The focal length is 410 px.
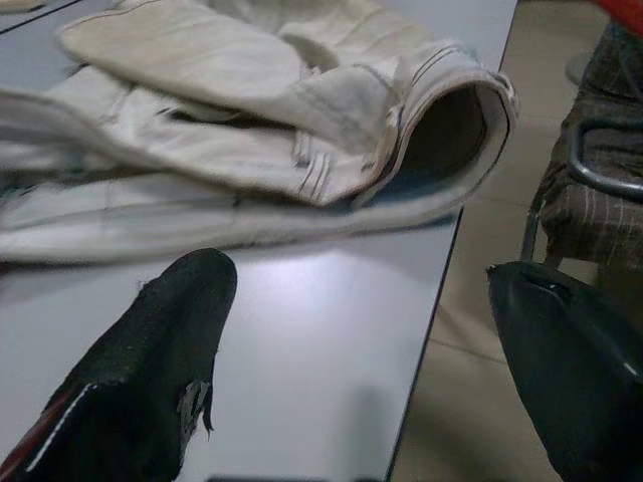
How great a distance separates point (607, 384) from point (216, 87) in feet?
0.981

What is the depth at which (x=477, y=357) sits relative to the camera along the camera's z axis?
0.925 metres

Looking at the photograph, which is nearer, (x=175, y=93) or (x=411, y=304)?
(x=411, y=304)

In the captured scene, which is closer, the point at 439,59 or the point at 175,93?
the point at 439,59

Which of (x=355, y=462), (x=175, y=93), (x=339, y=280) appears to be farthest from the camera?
(x=175, y=93)

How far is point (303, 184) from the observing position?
0.236 meters

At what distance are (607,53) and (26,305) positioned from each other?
102.7cm

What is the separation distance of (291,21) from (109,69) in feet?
0.602

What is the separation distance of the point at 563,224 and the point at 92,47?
0.737 meters

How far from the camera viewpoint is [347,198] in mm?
246

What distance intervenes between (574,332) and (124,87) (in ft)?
1.334

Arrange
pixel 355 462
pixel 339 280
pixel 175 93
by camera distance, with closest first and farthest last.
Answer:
pixel 355 462, pixel 339 280, pixel 175 93

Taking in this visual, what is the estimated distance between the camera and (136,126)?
0.310m

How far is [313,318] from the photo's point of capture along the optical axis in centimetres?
21.8

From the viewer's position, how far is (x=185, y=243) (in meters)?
0.259

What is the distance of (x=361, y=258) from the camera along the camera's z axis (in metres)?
0.240

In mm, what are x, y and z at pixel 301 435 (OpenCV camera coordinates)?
(-9, 83, 178)

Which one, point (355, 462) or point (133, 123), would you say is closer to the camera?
point (355, 462)

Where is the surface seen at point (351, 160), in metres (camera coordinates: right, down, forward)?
(0.018, -0.054, 0.260)

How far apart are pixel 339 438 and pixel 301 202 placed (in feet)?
0.439

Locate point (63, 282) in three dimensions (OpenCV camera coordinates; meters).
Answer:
(-0.159, 0.023, 0.251)

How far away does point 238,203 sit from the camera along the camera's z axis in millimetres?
259

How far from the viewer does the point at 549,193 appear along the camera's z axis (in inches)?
30.82
